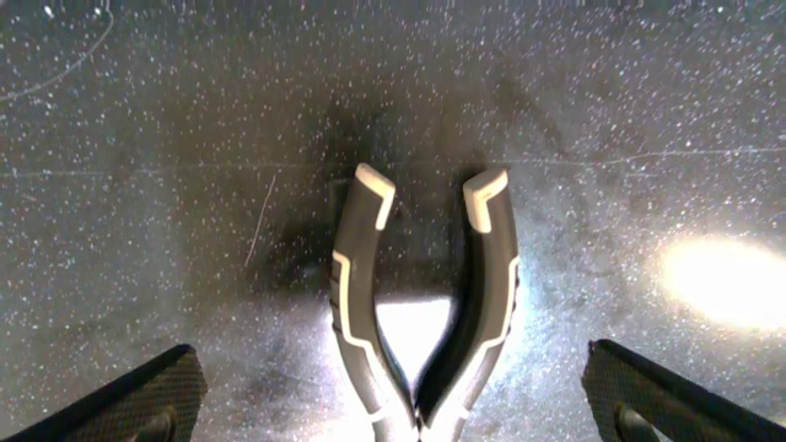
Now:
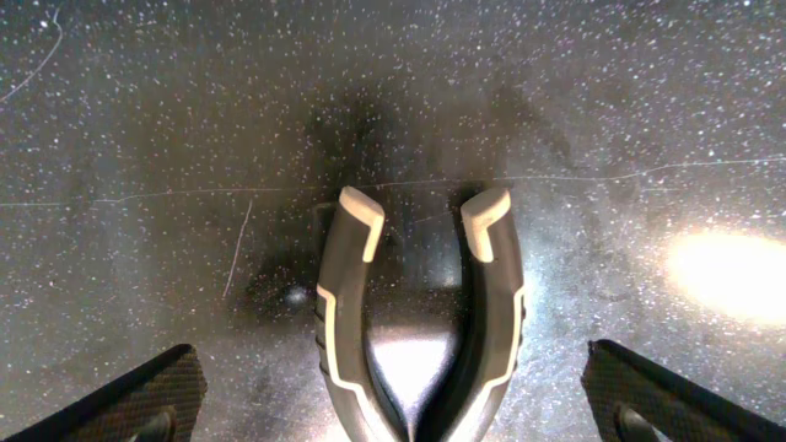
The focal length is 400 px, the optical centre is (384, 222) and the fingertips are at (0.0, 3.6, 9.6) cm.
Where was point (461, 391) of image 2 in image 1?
[459, 353]
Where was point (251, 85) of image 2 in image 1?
[278, 70]
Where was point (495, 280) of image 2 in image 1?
[493, 249]
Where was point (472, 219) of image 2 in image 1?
[473, 194]
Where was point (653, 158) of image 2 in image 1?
[637, 147]
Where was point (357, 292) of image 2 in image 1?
[370, 257]
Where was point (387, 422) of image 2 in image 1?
[392, 379]
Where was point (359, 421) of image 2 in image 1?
[367, 377]
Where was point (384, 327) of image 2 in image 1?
[391, 294]
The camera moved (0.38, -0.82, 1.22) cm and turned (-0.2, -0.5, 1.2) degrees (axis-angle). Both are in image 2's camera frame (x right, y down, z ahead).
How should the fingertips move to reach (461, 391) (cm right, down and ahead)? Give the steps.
Same point in image 1: (459, 353)
Lens distortion: small
Without the rotation = (459, 353) rotated by (0.2, 0.5, -1.2) degrees = (465, 350)
Disparity in y = 350 - 391 = -41 px
Pixels from centre = 350 - 222 = 128 px
Depth = (focal length * move down - pixels from centre * move ahead) / disparity = (400 * (-0.82) - 128 * 1.22) / (-41) = (-328 - 156.16) / (-41) = -484.16 / (-41) = 11.8 cm
Right of the camera = (x - centre x) * depth / focal length = (461 - 384) * 11.8 / 400 = 2.3 cm
Down from the camera = (y - centre y) * depth / focal length = (391 - 222) * 11.8 / 400 = 5.0 cm
From the fingertips = (right, down, depth) - fingertips = (2.3, 5.0, 11.8) - (0.0, 3.6, 9.6) = (2.3, 1.4, 2.2) cm
Between the fingers? no
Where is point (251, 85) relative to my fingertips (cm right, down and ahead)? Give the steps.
Same point in image 1: (278, 70)
Lens distortion: small
Without the rotation = (278, 70) rotated by (0.2, 0.5, -1.2) degrees = (278, 71)
Disparity in x = 278 - 251 = 27 px
Pixels from centre = 278 - 384 = -106 px
Depth = (focal length * move right - pixels from centre * move ahead) / disparity = (400 * 0.38 - (-106) * 1.22) / 27 = (152 - (-129.32)) / 27 = 281.32 / 27 = 10.4 cm
Right of the camera = (x - centre x) * depth / focal length = (251 - 384) * 10.4 / 400 = -3.5 cm
Down from the camera = (y - centre y) * depth / focal length = (85 - 222) * 10.4 / 400 = -3.6 cm
From the fingertips = (right, down, depth) - fingertips = (-3.5, -3.6, 10.4) - (0.0, 3.6, 9.6) = (-3.5, -7.2, 0.8) cm
Between the fingers? no
